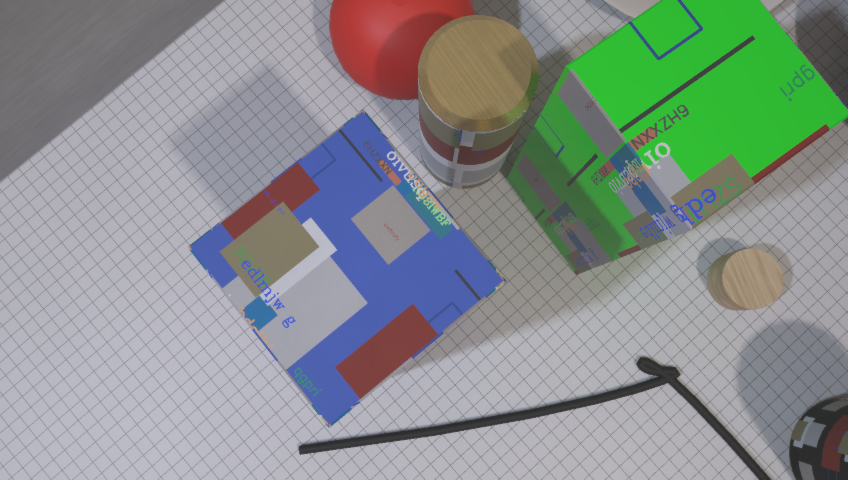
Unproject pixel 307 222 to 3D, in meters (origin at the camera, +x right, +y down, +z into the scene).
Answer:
(-0.037, -0.006, 0.233)

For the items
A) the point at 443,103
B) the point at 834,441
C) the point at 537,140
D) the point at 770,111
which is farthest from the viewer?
the point at 834,441

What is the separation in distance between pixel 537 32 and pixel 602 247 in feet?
0.56

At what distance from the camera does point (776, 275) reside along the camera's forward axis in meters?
0.41

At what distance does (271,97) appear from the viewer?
0.45 m

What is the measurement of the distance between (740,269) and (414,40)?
0.22 metres

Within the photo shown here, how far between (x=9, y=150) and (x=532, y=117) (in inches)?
50.48

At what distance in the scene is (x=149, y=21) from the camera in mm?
1430

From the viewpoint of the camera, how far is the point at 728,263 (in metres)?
0.42

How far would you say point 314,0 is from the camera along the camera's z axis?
461 millimetres

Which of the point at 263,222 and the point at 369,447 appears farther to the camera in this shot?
the point at 369,447

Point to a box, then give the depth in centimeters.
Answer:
(346, 267), 23.1 centimeters

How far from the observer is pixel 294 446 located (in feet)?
1.40

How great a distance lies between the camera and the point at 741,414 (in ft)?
1.40

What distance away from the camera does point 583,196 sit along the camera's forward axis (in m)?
0.33

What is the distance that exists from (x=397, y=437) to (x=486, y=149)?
0.586 ft

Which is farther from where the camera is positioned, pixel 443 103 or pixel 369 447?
pixel 369 447

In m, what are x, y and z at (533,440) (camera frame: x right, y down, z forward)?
(0.064, 0.117, 0.426)
